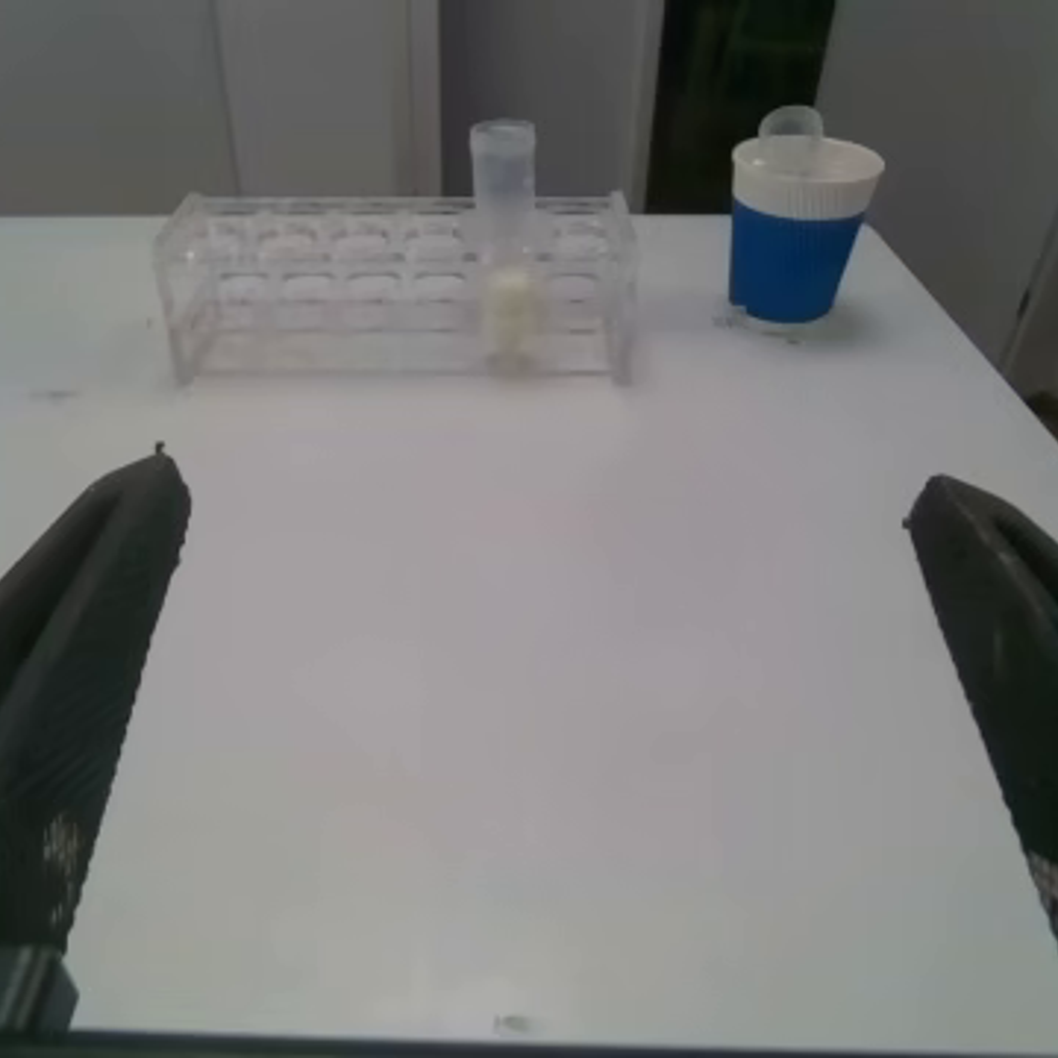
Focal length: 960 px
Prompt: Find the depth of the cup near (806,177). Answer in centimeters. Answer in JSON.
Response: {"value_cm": 48.5}

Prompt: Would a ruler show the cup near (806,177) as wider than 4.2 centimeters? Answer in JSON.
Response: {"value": true}

